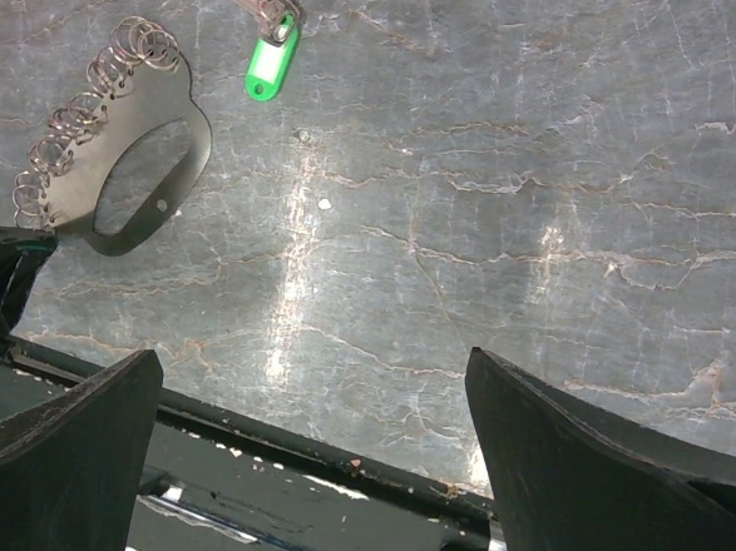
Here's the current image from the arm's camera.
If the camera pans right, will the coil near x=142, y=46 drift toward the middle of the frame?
No
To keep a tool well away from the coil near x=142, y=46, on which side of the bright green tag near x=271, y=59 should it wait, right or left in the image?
Right
